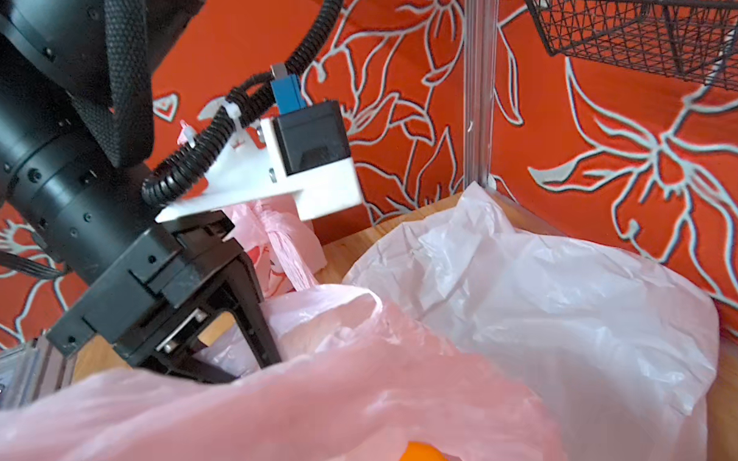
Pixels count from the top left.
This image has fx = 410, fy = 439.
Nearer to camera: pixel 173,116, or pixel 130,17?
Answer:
Pixel 130,17 is closest.
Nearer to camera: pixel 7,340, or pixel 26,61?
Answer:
Pixel 26,61 is closest.
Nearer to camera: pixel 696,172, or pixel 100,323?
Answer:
Pixel 100,323 is closest.
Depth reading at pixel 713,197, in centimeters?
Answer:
Roughly 45.6 cm from the viewpoint.
